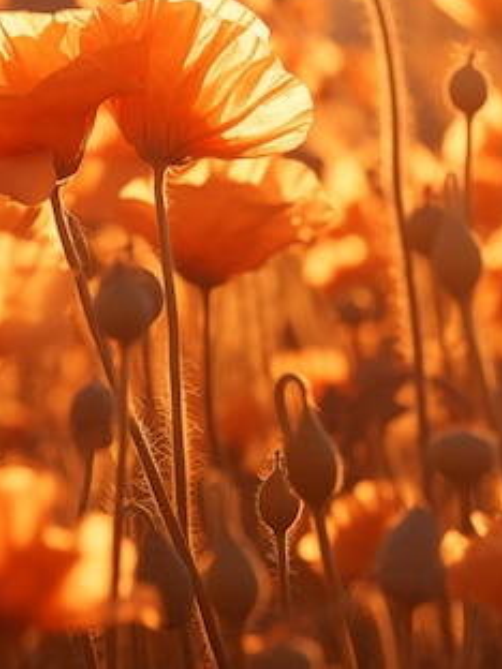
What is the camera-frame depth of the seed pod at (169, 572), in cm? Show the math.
Edge pixels: (140, 537), (192, 620)
True size across the line of sight ≈ 2.6 cm
Size in pixels = √((192 − 140)² + (620 − 537)²) = 98 px
Focal length ≈ 2530 px
Depth = focal length × true size / size in pixels = 2530 × 2.6 / 98 = 67.1 cm
